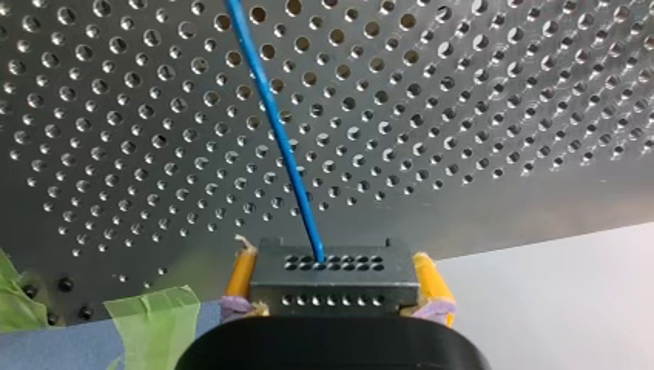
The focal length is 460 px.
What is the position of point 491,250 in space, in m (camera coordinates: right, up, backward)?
(0.121, -0.039, -0.348)

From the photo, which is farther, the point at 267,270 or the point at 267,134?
the point at 267,134

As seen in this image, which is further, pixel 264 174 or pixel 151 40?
pixel 264 174

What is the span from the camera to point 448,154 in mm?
303

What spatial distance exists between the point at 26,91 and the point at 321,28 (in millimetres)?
174

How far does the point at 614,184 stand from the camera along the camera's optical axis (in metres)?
0.321

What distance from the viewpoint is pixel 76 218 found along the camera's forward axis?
1.043 feet

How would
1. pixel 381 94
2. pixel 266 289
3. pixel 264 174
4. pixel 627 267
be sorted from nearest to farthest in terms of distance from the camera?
pixel 266 289 < pixel 381 94 < pixel 264 174 < pixel 627 267

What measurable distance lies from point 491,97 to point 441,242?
0.112 m

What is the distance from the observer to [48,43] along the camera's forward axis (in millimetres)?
256

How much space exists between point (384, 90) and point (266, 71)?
7.1cm

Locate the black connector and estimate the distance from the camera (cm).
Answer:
(332, 281), 10.9 cm

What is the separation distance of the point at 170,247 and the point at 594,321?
391mm

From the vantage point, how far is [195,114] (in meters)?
0.281

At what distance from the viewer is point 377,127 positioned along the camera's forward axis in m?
0.291

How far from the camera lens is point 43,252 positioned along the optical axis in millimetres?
332

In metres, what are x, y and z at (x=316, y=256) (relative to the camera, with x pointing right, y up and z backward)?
(-0.003, -0.015, -0.116)

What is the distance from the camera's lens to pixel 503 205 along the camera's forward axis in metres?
0.326
